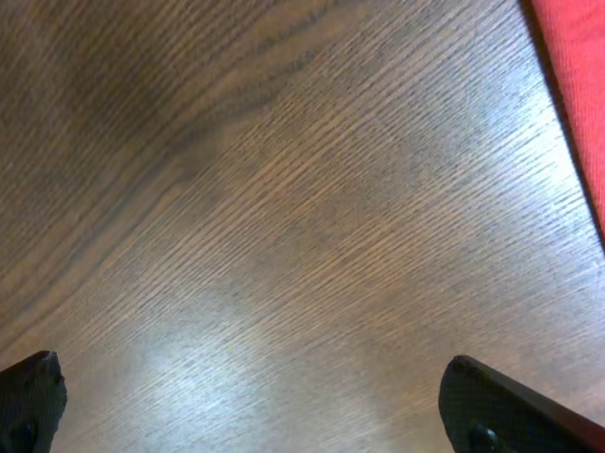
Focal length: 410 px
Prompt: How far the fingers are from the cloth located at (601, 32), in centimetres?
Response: 14.5

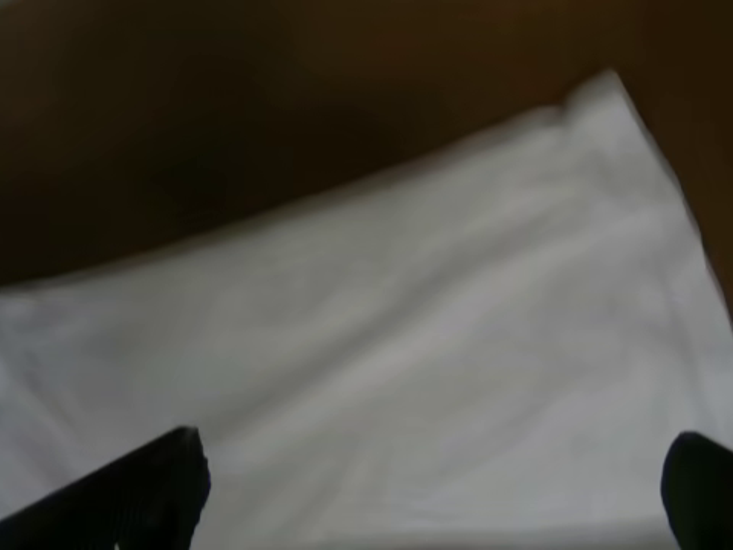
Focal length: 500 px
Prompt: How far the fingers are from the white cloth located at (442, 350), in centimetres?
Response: 16.7

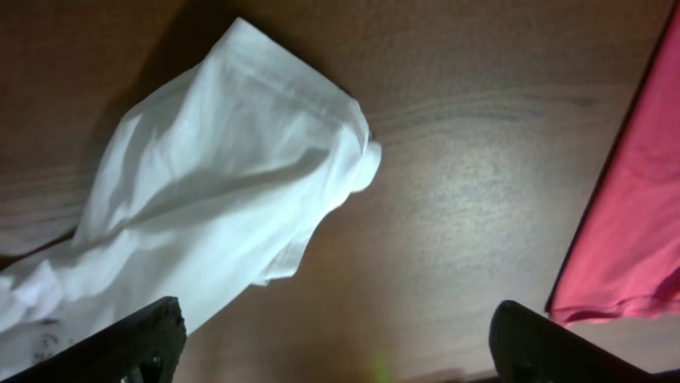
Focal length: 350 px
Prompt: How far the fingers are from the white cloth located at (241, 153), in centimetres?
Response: 13.2

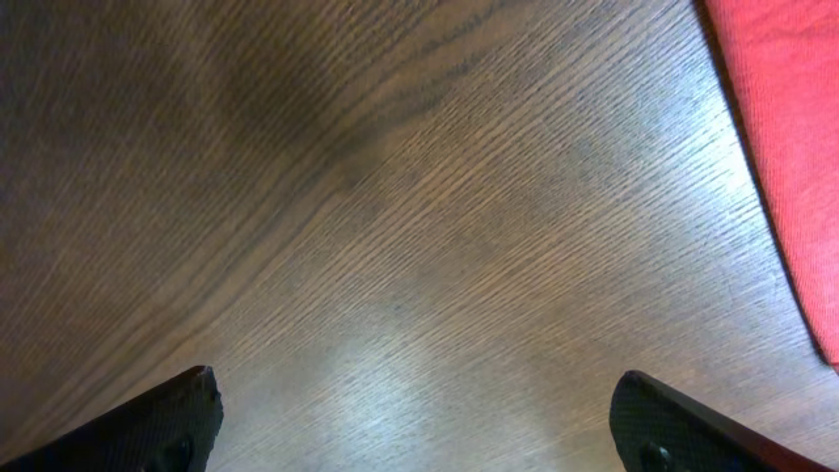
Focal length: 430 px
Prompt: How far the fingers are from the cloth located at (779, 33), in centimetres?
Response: 14.5

